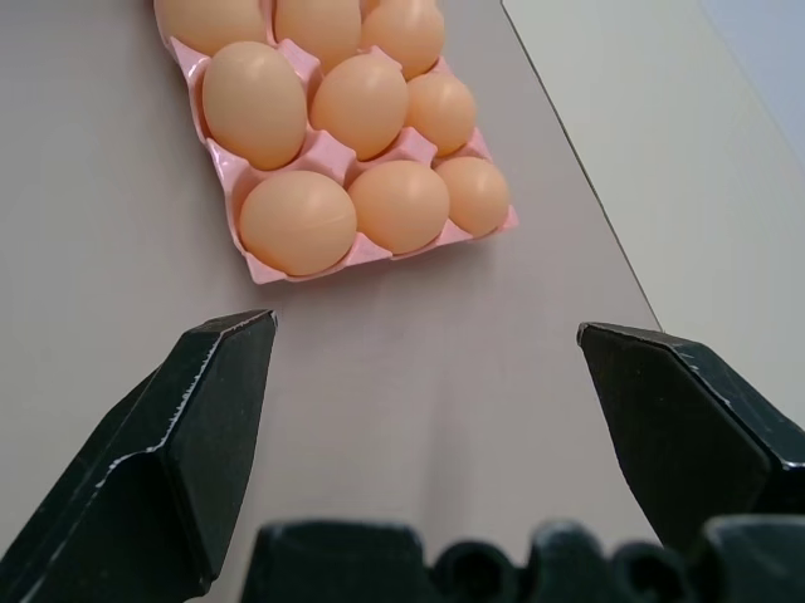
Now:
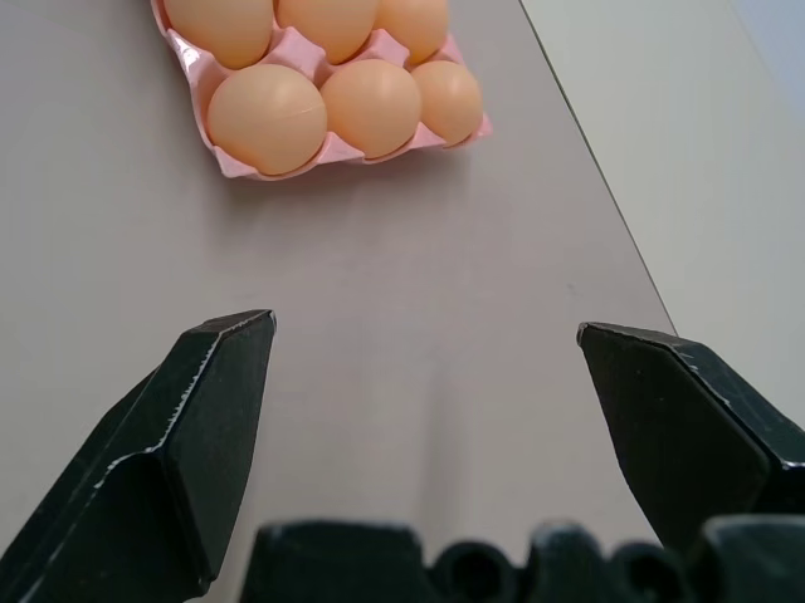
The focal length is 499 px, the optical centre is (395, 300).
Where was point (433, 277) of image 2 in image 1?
[458, 372]
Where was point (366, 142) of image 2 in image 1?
[394, 242]
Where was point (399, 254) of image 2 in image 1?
[424, 349]
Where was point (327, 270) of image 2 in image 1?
[352, 369]
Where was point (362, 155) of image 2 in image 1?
[390, 254]
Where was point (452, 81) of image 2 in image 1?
[479, 178]
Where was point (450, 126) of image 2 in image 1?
[477, 222]
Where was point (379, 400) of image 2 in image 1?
[402, 508]
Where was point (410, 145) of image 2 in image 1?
[437, 241]
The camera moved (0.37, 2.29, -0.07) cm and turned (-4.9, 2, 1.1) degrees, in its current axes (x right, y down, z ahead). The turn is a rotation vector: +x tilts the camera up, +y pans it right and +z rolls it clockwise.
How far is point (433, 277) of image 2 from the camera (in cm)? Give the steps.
Same point in image 1: (458, 372)
Lens distortion: small
Without the rotation = (458, 372) rotated by (4.9, -2, -1.1) degrees = (441, 328)
Disparity in y = 328 - 277 = 51 px
Pixels from centre = 328 - 300 = 28 px
Depth = (focal length · move down - pixels from centre · move ahead) / disparity = (499 · 2.29 - 28 · (-0.07)) / 51 = (1142.71 - (-1.96)) / 51 = 1144.67 / 51 = 22.4 cm
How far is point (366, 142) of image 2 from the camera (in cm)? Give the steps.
Same point in image 1: (394, 242)
Lens distortion: small
Without the rotation = (394, 242) rotated by (4.9, -2, -1.1) degrees = (375, 198)
Disparity in y = 198 - 142 = 56 px
Pixels from centre = 198 - 300 = -102 px
Depth = (focal length · move down - pixels from centre · move ahead) / disparity = (499 · 2.29 - (-102) · (-0.07)) / 56 = (1142.71 - 7.14) / 56 = 1135.57 / 56 = 20.3 cm
